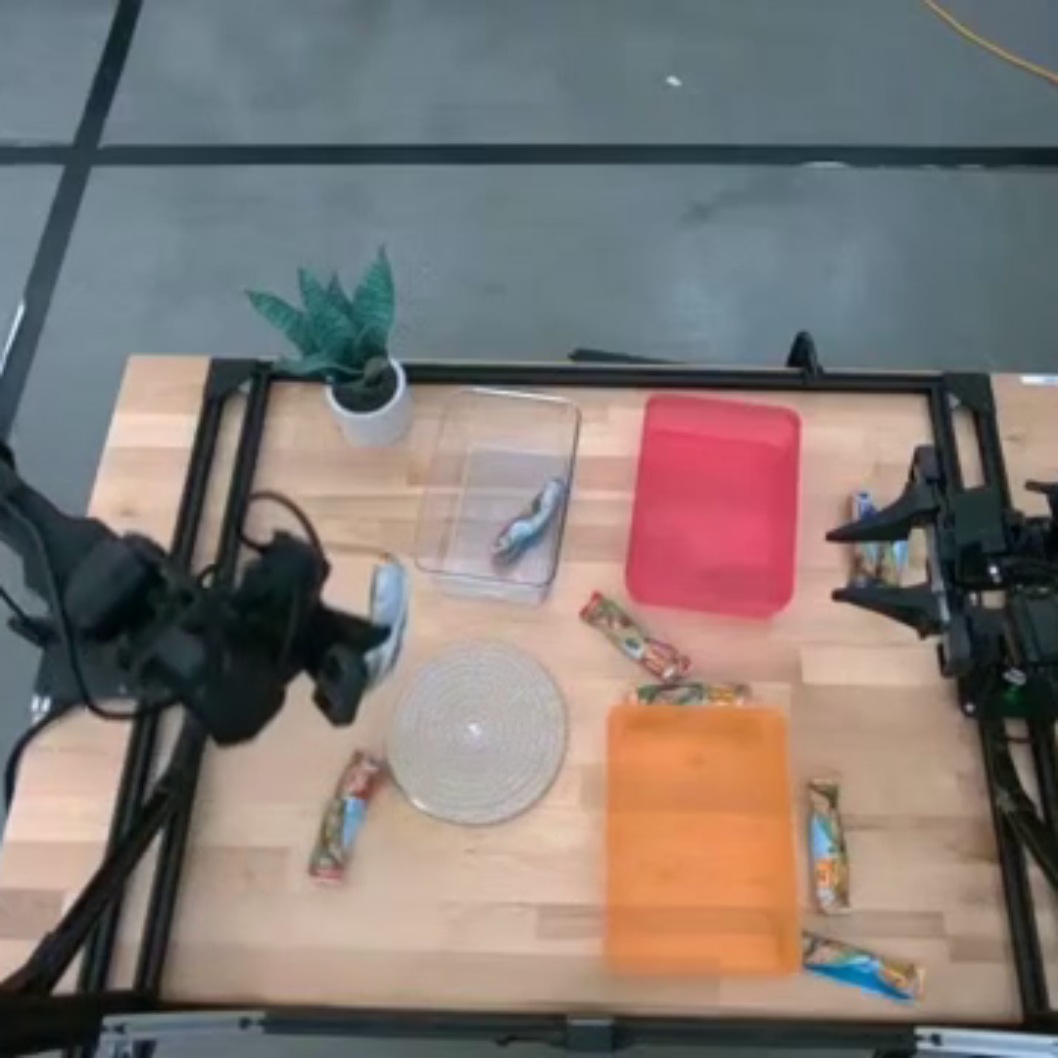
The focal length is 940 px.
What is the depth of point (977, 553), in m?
0.666
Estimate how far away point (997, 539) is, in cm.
65.5
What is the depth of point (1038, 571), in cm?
70.5
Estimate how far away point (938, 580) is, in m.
0.730
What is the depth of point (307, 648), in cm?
72.5
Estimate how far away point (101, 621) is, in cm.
61.3
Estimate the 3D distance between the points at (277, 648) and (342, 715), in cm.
7.4
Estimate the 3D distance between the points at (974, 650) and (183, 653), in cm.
54.6
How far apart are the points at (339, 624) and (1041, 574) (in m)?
0.542
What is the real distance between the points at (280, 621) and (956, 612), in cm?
50.2
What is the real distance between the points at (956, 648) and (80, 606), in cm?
60.2
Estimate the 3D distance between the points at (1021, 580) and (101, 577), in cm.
65.7
